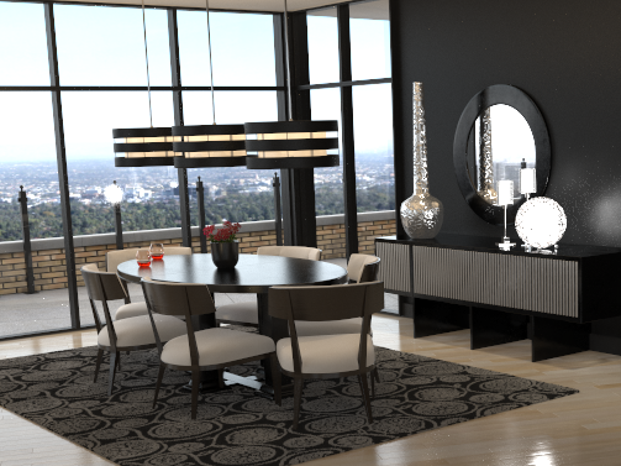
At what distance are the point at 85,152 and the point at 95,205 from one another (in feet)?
1.49

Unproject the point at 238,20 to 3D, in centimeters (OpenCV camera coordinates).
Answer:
(-64, -193, 1032)

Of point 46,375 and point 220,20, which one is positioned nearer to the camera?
point 46,375

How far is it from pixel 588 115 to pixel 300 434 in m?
3.30

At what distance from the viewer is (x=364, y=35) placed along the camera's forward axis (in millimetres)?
9682

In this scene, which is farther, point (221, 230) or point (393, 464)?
point (221, 230)

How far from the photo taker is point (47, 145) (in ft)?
30.9

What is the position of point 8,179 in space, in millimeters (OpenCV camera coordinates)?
(-2450, -416, 9242)

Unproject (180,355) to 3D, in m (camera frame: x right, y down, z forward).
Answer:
(-0.74, 0.71, 6.34)

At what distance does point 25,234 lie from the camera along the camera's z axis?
30.6ft

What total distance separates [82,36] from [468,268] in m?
3.93

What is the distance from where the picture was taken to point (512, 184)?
828 cm

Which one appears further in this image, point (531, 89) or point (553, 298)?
point (531, 89)

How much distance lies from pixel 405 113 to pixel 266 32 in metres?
1.88

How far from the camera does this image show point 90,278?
22.9 feet

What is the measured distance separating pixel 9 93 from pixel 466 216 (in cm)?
383

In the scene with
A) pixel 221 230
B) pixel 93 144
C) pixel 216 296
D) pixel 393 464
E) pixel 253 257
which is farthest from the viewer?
pixel 216 296

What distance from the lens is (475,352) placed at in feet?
25.7

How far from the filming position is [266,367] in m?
6.75

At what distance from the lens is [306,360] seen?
235 inches

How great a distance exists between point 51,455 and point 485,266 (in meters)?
3.41

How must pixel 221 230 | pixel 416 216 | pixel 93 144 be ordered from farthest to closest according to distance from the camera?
pixel 93 144 > pixel 416 216 > pixel 221 230

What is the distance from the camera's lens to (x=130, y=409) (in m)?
6.57
